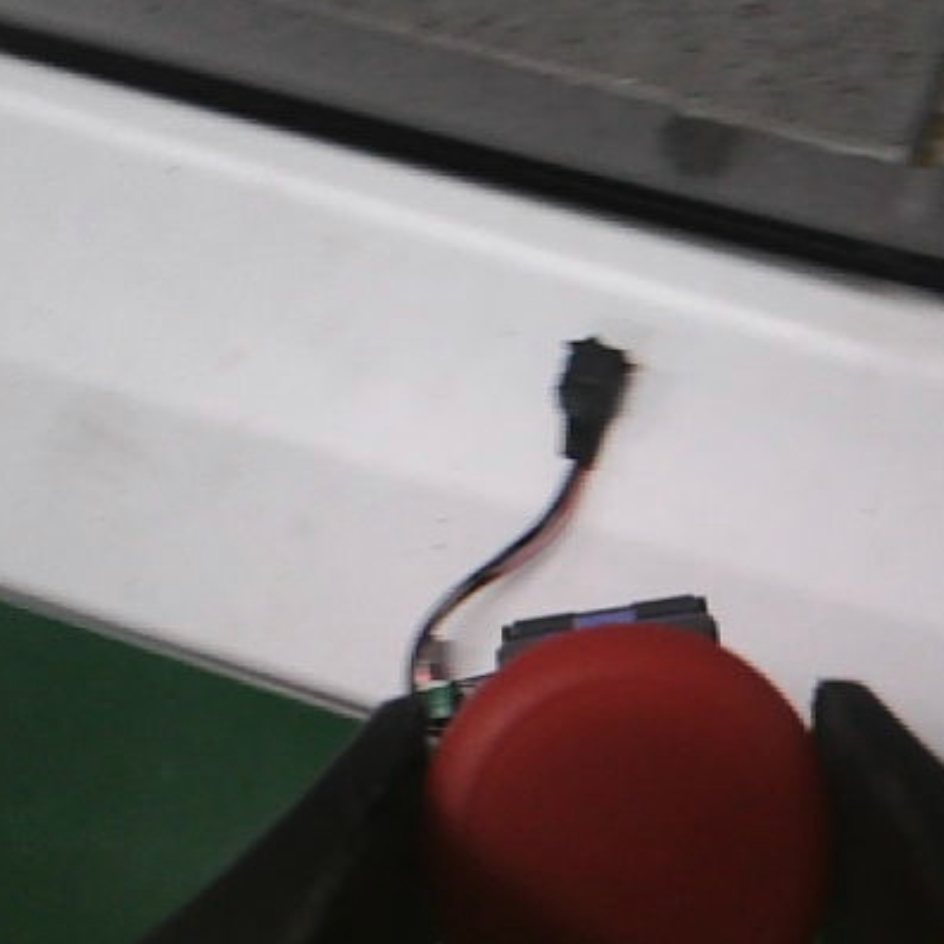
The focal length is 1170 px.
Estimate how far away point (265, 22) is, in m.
0.349
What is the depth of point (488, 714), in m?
0.100
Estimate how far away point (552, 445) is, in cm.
38.3
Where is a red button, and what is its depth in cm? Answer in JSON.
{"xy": [631, 847], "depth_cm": 9.7}
